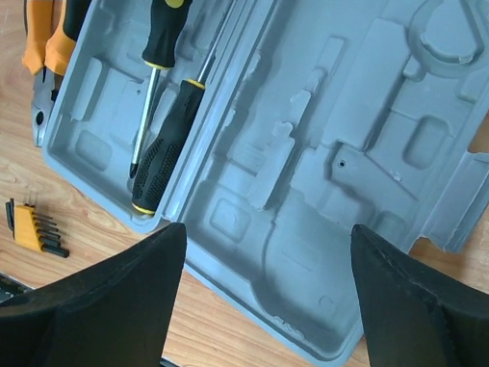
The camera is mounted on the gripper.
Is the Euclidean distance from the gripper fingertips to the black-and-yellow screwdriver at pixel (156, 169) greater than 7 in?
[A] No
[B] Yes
A

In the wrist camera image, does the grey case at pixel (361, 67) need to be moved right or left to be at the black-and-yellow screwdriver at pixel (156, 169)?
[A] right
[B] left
B

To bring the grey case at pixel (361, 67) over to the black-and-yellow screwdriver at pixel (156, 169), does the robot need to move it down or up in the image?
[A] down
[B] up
A

